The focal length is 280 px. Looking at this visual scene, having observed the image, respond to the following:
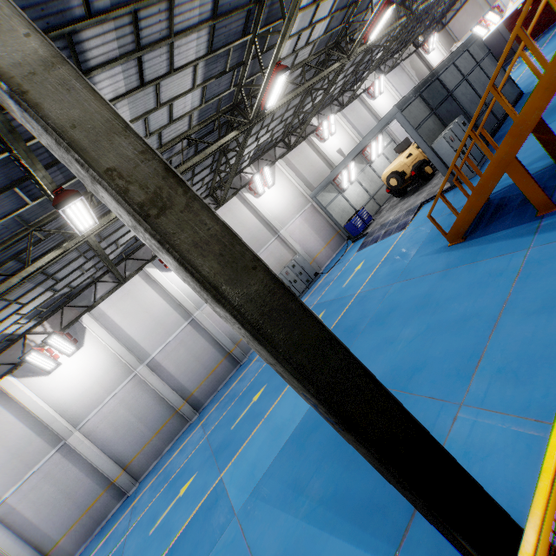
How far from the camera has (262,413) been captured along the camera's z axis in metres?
9.52

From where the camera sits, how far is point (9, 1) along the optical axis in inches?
68.2

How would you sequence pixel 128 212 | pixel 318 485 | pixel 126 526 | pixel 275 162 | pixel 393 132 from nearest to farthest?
pixel 128 212 < pixel 318 485 < pixel 126 526 < pixel 275 162 < pixel 393 132

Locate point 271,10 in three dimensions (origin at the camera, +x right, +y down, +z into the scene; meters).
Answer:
(-0.20, -8.40, 8.74)

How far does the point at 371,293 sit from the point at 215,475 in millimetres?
8067

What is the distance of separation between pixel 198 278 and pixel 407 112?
45.9ft

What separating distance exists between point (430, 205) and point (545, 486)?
46.3 ft

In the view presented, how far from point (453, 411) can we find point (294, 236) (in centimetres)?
1636

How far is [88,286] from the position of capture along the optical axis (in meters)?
14.8

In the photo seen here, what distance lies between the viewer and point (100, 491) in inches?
520

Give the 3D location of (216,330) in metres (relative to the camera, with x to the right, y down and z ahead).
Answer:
(-3.62, 3.11, 16.44)

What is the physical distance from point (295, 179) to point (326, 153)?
402 centimetres

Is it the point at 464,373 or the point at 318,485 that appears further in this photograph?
the point at 318,485

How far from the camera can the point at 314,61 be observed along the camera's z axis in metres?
14.5

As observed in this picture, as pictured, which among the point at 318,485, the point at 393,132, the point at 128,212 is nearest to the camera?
the point at 128,212

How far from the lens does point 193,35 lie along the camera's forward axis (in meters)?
7.16

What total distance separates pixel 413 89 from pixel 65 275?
57.4 ft

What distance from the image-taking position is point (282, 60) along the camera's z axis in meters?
11.6

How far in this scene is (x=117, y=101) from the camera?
6.88 metres

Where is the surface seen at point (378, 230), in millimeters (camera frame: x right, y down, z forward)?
(5916, -2792, 16391)

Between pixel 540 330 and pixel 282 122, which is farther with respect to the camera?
pixel 282 122

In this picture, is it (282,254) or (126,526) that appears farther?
(282,254)

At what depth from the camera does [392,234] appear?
46.5 feet
